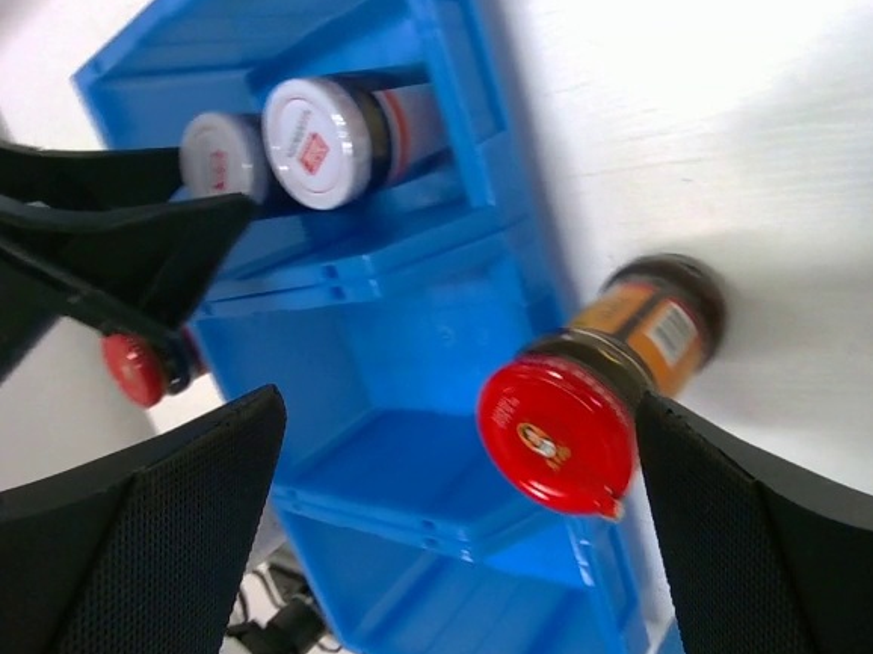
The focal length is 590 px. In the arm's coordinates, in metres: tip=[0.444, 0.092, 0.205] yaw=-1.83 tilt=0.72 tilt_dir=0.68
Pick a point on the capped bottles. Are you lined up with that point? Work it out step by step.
Capped bottles: at (319, 142)
Going straight down, the gripper lands at: (700, 221)
Error right in the picture ≈ -0.150 m
Error up in the picture ≈ 0.035 m
Picture right, in the arm's axes = (cos(yaw), sin(yaw)) = (cos(-1.83), sin(-1.83)) = (-0.256, -0.967)
Picture up, in the arm's axes = (-sin(yaw), cos(yaw)) = (0.967, -0.256)
Move = error right · picture right + error up · picture up = -0.150 · (-0.256, -0.967) + 0.035 · (0.967, -0.256) = (0.072, 0.136) m
Goal = tip + move = (0.444, 0.092) + (0.072, 0.136) = (0.516, 0.228) m
Length of the move = √(0.072² + 0.136²) = 0.154 m
Lined up (within 0.02 m)? 0.154 ≥ 0.02, so no
